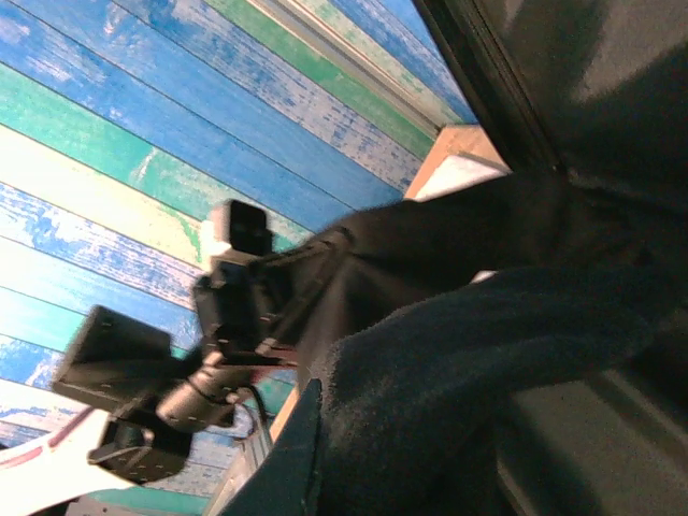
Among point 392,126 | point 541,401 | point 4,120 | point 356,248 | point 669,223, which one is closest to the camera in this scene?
point 356,248

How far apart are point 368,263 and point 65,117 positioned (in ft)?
2.089

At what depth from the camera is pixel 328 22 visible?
70.7 cm

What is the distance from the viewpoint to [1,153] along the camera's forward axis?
634 millimetres

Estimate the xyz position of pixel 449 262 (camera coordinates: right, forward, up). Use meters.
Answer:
(0.065, 0.260, -0.005)

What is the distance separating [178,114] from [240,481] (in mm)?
731

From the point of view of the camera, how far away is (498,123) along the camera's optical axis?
39.0cm

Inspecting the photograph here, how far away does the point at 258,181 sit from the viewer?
2.573ft

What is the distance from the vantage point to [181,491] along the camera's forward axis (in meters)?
0.916

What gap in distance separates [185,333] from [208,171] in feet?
1.035

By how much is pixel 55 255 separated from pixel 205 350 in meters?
0.602

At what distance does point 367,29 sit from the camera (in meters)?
0.666

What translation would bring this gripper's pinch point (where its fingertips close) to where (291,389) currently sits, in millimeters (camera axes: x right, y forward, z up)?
(-119, 846, -268)

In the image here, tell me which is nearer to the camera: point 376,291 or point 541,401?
point 376,291

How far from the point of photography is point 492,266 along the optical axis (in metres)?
0.263

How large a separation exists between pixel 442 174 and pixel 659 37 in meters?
0.497

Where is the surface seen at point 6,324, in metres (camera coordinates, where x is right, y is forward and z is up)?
(-0.567, 0.701, -0.115)

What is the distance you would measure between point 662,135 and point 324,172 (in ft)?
2.020

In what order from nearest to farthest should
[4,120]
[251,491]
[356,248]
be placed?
[251,491], [356,248], [4,120]

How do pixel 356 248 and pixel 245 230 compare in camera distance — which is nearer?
pixel 356 248

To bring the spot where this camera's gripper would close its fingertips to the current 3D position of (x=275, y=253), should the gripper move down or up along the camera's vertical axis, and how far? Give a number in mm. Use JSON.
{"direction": "up", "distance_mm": 34}

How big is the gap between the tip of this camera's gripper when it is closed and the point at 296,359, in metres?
0.185

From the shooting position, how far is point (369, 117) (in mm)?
826

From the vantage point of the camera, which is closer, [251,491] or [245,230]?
[251,491]

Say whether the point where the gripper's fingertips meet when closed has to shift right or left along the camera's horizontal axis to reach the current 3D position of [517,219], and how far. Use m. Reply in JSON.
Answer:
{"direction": "right", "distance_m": 0.106}

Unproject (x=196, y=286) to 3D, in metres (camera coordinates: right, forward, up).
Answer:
(-0.097, 0.275, -0.020)

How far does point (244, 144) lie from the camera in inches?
29.78
